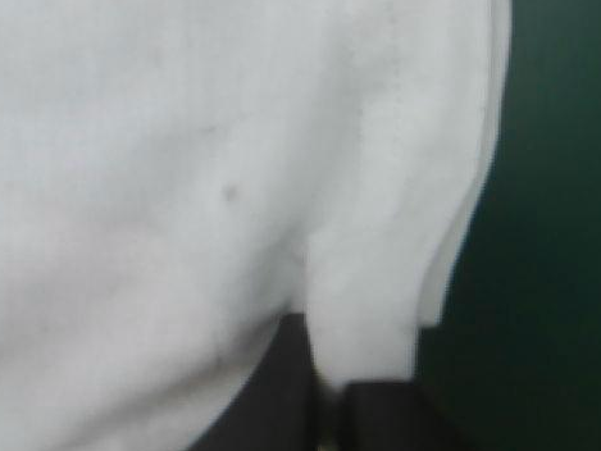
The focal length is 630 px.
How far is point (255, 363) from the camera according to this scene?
0.12 m

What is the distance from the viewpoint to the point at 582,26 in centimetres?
9.7

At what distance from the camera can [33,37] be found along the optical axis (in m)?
0.10

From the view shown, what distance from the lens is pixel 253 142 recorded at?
0.340 ft

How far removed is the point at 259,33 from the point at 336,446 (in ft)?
0.23

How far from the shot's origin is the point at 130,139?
103mm

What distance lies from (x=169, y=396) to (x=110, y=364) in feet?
0.04

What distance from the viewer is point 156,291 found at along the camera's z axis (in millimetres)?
112

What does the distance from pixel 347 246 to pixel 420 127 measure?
0.077ft

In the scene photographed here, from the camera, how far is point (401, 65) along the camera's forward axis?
0.10 metres

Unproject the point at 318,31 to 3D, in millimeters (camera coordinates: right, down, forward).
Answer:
(3, -31, 100)

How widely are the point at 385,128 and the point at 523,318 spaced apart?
4.3 cm

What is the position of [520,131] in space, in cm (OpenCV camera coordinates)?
(3.6, -1.6, 10.3)

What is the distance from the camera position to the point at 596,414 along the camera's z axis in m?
0.12
